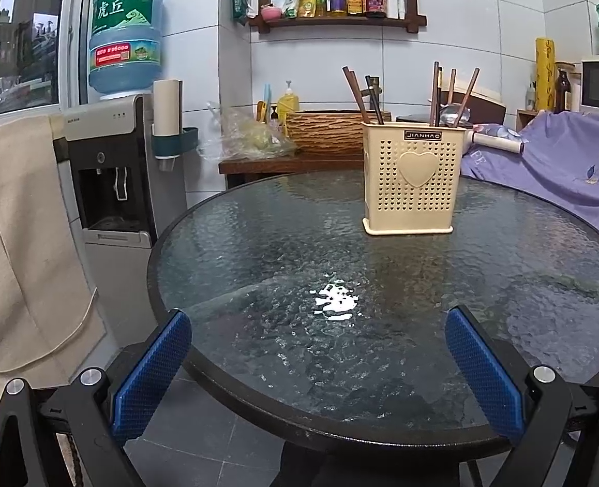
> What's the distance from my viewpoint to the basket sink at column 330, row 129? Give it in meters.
I'd say 0.954 meters.
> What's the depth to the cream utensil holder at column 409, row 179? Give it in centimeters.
Depth: 40.6 centimeters.
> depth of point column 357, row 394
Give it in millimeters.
204 millimeters, roughly.
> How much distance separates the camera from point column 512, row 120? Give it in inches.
Roughly 47.5 inches.
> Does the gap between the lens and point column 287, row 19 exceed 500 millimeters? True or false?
true
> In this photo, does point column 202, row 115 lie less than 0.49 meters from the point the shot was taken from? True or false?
false
